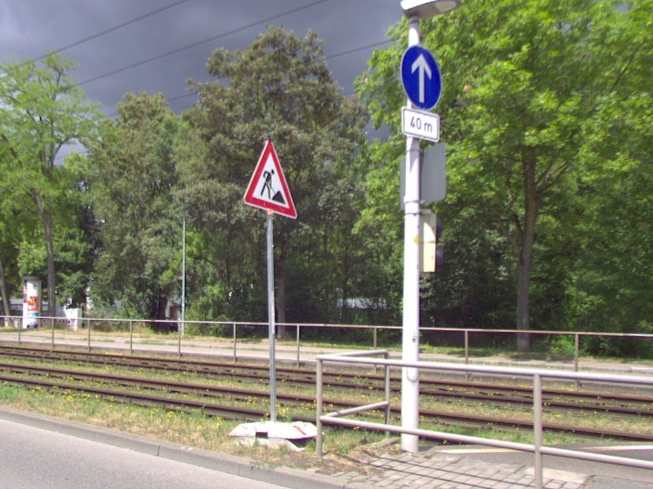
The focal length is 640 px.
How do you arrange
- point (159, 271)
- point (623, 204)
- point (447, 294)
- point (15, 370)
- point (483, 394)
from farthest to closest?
1. point (159, 271)
2. point (447, 294)
3. point (623, 204)
4. point (15, 370)
5. point (483, 394)

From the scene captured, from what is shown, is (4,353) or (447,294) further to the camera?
(447,294)

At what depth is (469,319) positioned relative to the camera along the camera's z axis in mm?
31197

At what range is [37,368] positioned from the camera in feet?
47.1

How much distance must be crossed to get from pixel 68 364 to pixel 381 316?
19106 millimetres

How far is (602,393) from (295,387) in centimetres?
506

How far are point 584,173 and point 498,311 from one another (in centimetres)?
1391

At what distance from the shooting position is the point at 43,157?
34730 millimetres

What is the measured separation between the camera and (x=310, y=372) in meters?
13.7

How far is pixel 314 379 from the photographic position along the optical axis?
44.9ft

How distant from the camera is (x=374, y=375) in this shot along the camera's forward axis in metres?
13.1

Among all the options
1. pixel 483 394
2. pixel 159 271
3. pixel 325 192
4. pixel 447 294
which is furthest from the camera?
pixel 159 271

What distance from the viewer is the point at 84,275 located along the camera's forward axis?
4585 cm

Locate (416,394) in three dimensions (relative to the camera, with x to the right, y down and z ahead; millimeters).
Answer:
(1496, 2461, 10867)

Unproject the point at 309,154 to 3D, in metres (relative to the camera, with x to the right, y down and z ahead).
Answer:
(-0.66, -3.21, 23.85)

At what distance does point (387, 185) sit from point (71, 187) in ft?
111

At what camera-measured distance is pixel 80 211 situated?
46.5 m

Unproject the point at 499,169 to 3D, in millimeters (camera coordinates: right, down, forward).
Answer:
(4891, -2045, 19191)

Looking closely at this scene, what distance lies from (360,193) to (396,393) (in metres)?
13.4

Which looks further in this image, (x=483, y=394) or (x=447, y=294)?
(x=447, y=294)

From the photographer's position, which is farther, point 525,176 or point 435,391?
point 525,176

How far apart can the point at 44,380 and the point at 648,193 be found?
61.5 feet

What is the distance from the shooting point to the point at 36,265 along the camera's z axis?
4667 cm
